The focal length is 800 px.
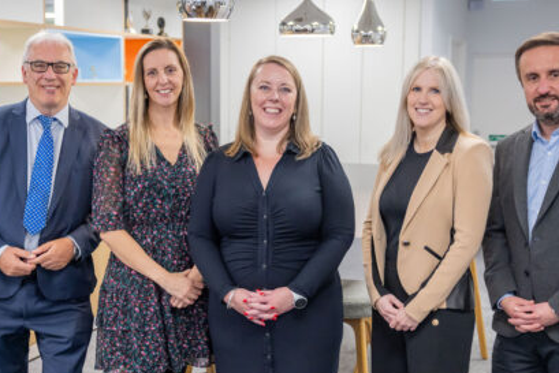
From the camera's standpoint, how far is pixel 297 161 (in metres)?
2.53

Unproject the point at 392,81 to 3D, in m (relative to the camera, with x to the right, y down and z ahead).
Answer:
(1.24, -1.15, 8.78)

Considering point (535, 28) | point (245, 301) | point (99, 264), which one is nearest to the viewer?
point (245, 301)

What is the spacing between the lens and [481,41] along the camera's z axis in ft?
34.7

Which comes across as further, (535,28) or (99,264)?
(535,28)

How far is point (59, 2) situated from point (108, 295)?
3.52 m

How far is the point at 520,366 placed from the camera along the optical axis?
2.43m

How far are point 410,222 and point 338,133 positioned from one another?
668 cm

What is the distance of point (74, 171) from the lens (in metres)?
2.67

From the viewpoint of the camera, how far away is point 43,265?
8.46ft

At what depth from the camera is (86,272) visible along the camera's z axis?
2730mm

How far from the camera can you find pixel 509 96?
10604 millimetres

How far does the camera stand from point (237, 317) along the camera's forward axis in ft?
8.15

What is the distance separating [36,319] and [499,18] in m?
8.99

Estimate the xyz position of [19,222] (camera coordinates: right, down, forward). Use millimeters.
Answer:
(-861, 118, 2616)

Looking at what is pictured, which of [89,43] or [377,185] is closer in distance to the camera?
[377,185]

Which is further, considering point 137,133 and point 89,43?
point 89,43

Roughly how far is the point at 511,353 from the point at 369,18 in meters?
3.27

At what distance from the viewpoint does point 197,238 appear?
98.9 inches

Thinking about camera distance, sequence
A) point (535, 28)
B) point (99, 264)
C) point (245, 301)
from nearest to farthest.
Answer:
1. point (245, 301)
2. point (99, 264)
3. point (535, 28)

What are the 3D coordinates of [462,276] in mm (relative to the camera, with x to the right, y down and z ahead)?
(561, 277, 2451)

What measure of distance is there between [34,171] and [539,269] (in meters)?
1.64

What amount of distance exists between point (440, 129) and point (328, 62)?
21.7 feet
